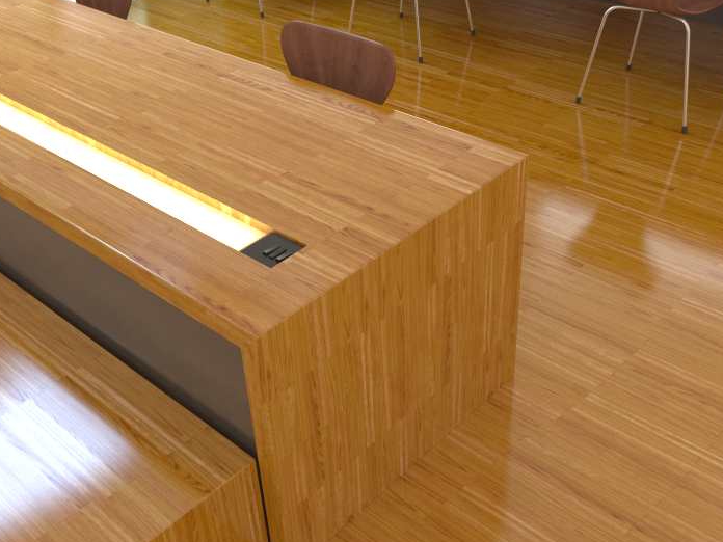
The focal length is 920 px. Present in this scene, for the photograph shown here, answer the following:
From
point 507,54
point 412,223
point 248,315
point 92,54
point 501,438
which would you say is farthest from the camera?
point 507,54

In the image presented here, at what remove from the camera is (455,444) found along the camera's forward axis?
2.08 metres

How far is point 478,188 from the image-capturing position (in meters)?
1.81

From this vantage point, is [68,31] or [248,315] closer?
[248,315]

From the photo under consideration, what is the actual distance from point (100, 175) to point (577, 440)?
1.20m

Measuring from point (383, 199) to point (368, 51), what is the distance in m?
0.59

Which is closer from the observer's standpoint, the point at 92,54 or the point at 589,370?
the point at 589,370

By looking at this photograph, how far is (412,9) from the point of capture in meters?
4.34

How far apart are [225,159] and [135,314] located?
398 millimetres

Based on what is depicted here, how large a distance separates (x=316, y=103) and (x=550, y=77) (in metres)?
1.74

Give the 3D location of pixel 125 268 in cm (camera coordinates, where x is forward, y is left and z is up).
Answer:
(169, 44, 0)

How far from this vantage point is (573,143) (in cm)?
319

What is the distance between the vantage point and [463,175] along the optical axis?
1.85 m

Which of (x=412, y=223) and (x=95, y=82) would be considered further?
(x=95, y=82)

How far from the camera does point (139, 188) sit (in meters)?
1.92

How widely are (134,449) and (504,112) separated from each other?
216 cm

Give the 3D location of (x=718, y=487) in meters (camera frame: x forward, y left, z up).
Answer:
(1.96, -0.73, -0.45)

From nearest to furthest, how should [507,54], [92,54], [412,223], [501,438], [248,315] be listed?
[248,315] < [412,223] < [501,438] < [92,54] < [507,54]

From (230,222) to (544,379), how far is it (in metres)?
0.90

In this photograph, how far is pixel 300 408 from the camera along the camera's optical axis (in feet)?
5.35

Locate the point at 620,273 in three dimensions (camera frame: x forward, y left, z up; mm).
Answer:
(2579, -708, -6)

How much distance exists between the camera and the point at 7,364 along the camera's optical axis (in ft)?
6.28

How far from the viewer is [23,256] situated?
2.08 meters
